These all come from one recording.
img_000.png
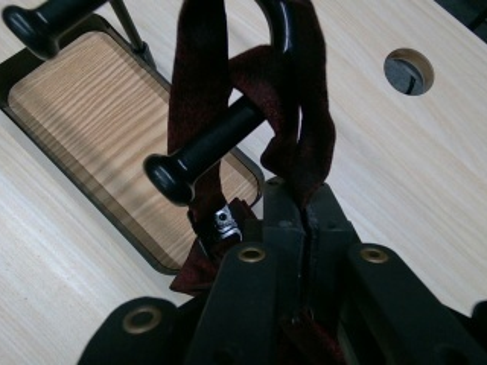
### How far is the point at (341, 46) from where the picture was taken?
30 cm

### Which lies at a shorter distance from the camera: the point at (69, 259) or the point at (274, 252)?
The point at (274, 252)

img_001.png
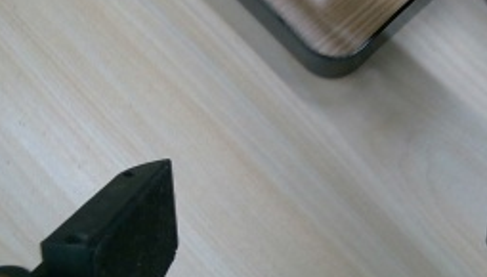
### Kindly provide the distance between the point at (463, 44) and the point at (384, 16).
4 cm

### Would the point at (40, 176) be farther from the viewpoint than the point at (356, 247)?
Yes

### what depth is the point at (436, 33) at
21 cm

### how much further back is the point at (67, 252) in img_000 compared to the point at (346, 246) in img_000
17 cm

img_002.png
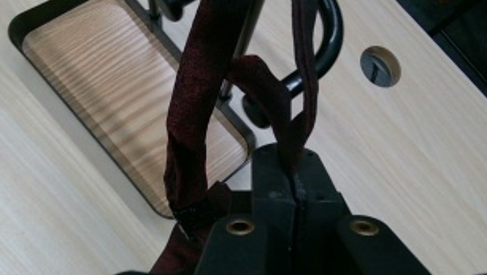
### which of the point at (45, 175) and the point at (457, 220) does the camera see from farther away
The point at (457, 220)

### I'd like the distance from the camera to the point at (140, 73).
30 cm

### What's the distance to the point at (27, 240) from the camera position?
25 cm

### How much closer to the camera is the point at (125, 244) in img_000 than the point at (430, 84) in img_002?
13 cm

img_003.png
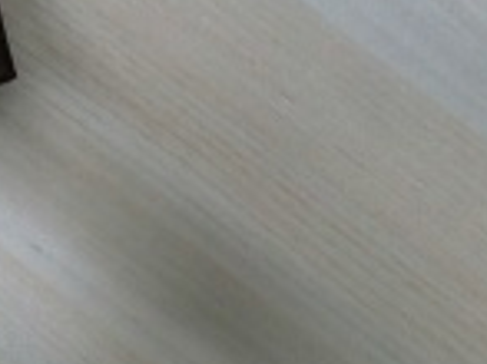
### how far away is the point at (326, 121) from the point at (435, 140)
2 cm

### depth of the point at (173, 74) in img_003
15 cm

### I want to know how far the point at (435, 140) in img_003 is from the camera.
16 cm

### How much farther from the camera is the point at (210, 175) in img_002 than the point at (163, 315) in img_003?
13 cm

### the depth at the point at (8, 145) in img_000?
27 cm

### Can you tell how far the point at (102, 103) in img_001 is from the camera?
23 cm

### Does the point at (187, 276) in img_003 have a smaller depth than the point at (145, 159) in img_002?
Yes

